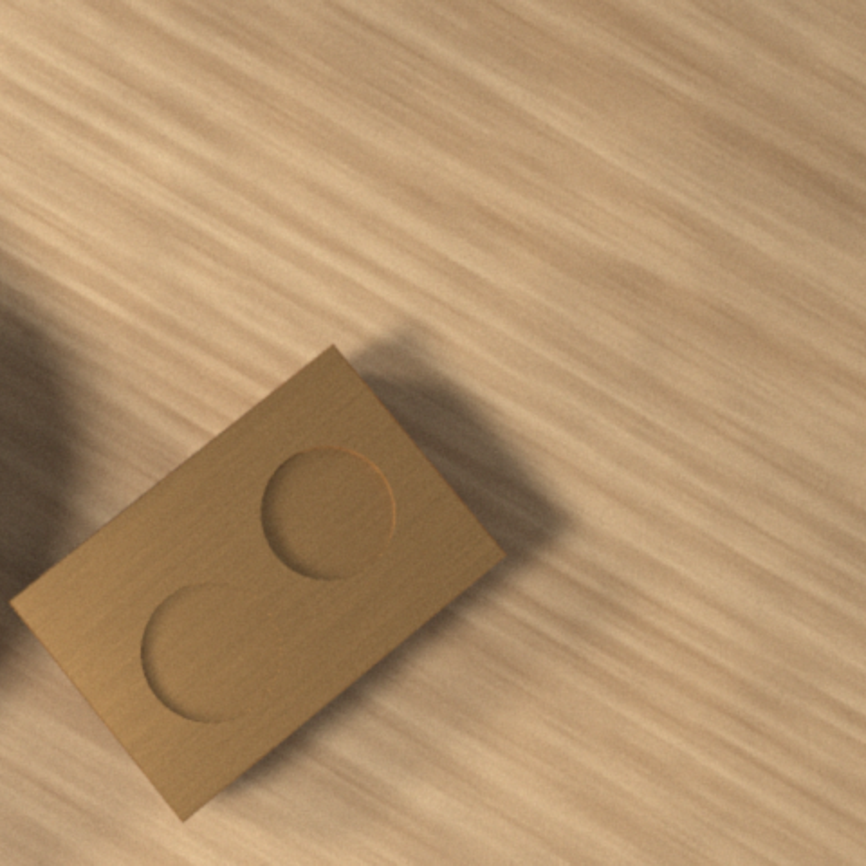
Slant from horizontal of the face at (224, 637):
0 deg
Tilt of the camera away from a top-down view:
10 deg
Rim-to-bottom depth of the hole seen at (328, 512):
0.5 cm
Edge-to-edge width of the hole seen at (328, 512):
3.4 cm
